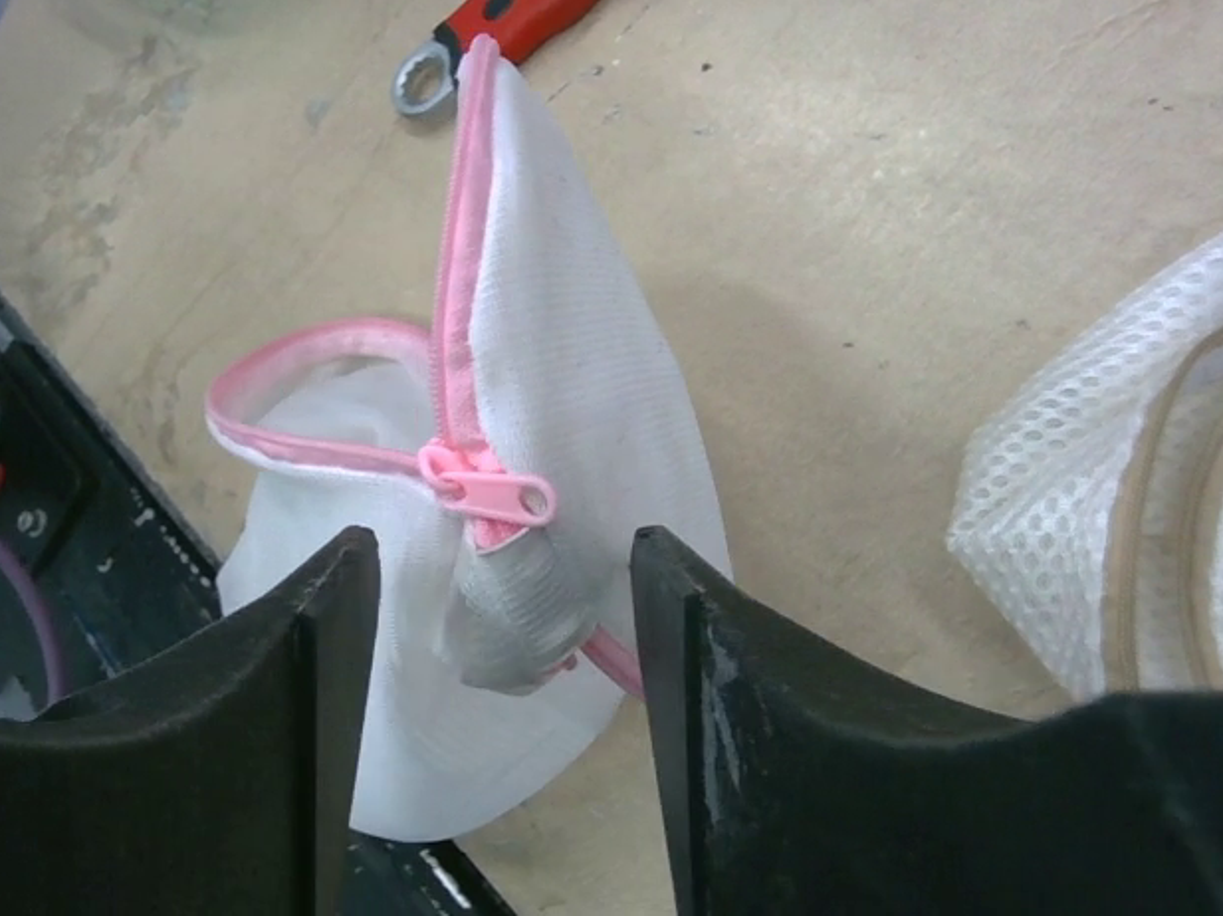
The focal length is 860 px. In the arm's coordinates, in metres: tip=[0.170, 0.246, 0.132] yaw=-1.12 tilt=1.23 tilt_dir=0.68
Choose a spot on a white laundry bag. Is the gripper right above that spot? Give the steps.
White laundry bag: at (571, 343)
Going straight down, the gripper lands at: (504, 541)
Offset right in the picture ≈ 0.012 m
Offset up in the picture ≈ 0.035 m
Picture right, in the arm's axes = (cos(yaw), sin(yaw)) = (cos(-1.12), sin(-1.12)) = (0.436, -0.900)
Picture up, in the arm's axes = (-sin(yaw), cos(yaw)) = (0.900, 0.436)
Move = offset right × picture right + offset up × picture up = 0.012 × (0.436, -0.900) + 0.035 × (0.900, 0.436) = (0.037, 0.004) m
New position = tip + move = (0.170, 0.246) + (0.037, 0.004) = (0.207, 0.250) m
Length of the move = √(0.037² + 0.004²) = 0.037 m
Lined up (within 0.02 m)? 0.037 ≥ 0.02, so no
